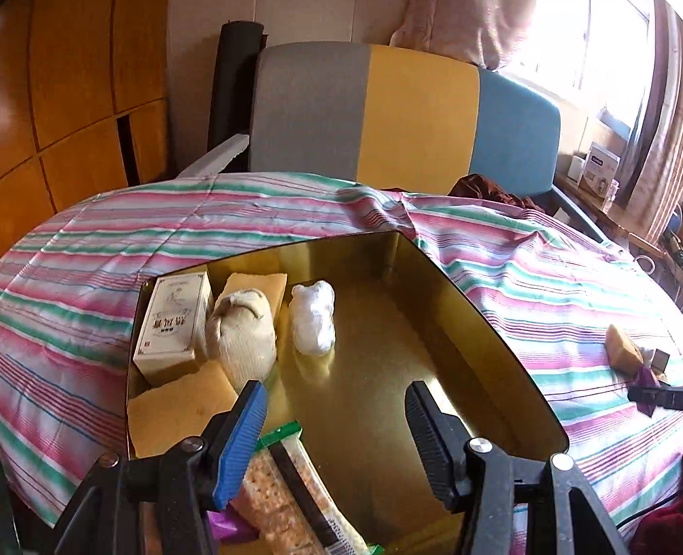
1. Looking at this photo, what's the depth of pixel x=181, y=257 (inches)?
13.6 in
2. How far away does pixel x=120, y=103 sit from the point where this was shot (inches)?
28.1 in
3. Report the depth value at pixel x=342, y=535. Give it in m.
0.117 m
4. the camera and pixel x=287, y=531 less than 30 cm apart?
yes
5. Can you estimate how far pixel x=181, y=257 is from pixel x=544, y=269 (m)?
0.543 m
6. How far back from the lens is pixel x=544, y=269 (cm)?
41.1 cm
